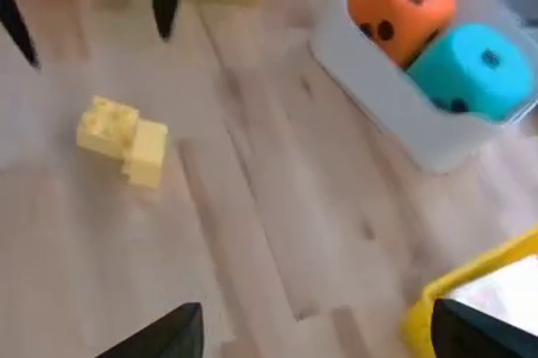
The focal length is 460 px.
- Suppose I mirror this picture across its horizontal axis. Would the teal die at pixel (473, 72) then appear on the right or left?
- Right
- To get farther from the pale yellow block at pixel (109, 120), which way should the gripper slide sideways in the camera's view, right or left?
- Right
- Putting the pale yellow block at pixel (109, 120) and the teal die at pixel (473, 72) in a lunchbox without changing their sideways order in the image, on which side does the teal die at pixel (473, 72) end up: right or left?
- Right
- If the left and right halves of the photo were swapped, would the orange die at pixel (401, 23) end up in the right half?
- No
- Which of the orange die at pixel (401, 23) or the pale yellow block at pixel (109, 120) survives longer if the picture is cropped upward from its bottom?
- The orange die
